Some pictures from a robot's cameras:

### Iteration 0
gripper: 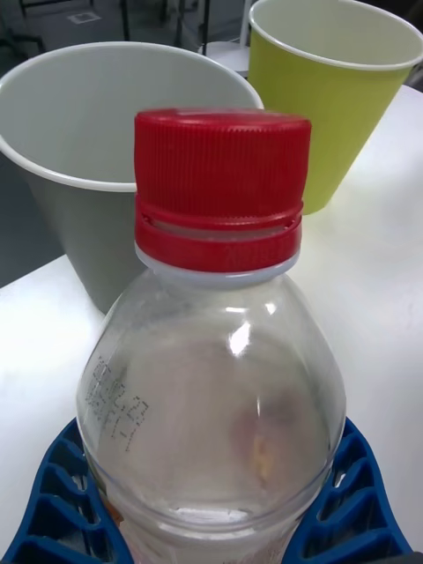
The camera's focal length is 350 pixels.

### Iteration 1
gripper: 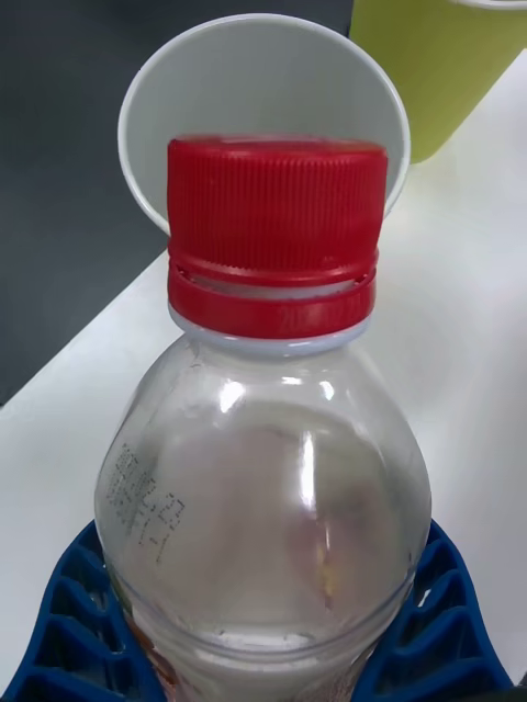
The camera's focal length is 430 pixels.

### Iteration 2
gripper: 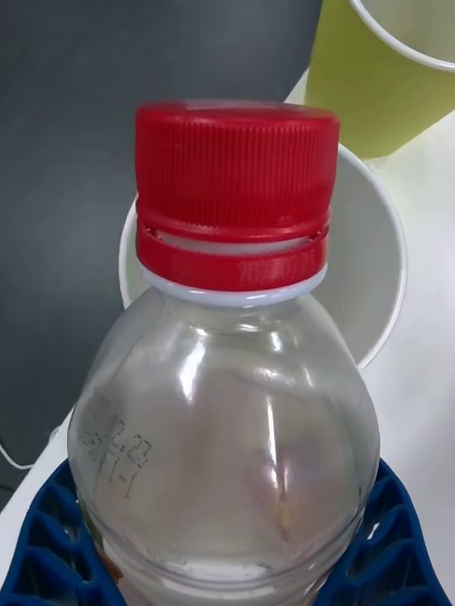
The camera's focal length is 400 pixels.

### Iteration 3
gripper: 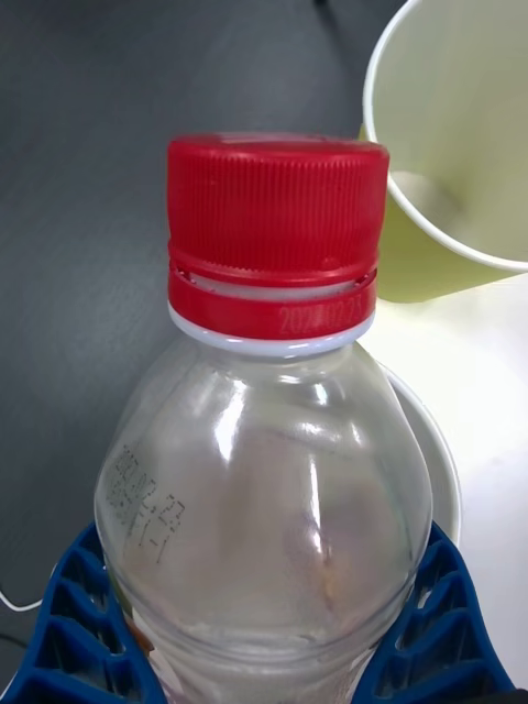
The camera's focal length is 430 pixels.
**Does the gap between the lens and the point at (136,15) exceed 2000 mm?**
nope

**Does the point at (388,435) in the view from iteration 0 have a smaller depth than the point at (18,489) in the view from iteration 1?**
yep

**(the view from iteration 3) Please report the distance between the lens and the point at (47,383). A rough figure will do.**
1078 mm

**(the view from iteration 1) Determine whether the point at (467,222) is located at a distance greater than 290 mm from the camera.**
yep

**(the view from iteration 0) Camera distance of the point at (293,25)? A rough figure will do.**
471 mm

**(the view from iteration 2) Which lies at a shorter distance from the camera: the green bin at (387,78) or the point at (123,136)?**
the green bin at (387,78)

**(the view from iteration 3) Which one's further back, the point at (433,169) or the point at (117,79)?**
the point at (117,79)

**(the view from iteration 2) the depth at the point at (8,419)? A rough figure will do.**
1172 mm

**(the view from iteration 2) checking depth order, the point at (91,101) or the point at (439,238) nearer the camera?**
the point at (439,238)

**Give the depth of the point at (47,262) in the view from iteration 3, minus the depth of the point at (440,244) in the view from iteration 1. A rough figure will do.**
569 mm

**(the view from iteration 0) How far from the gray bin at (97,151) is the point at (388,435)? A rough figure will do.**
438 mm

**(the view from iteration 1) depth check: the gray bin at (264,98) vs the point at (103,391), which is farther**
the point at (103,391)

